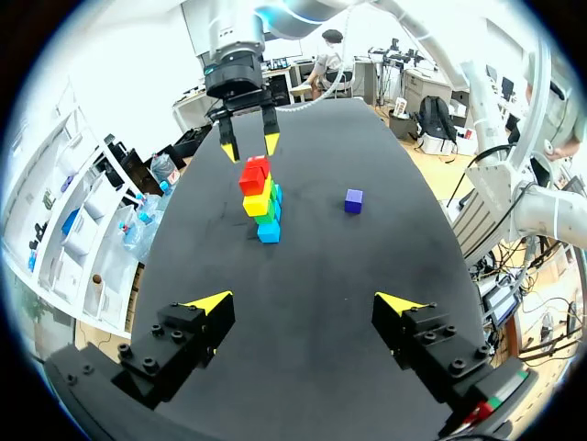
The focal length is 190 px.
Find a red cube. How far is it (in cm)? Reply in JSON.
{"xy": [251, 181], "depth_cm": 26.6}
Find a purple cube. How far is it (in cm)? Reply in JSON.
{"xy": [353, 202], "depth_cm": 33.1}
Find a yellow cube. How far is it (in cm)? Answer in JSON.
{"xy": [255, 204], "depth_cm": 28.2}
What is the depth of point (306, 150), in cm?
49.5
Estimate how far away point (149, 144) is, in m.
1.808
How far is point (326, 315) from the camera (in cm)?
25.5
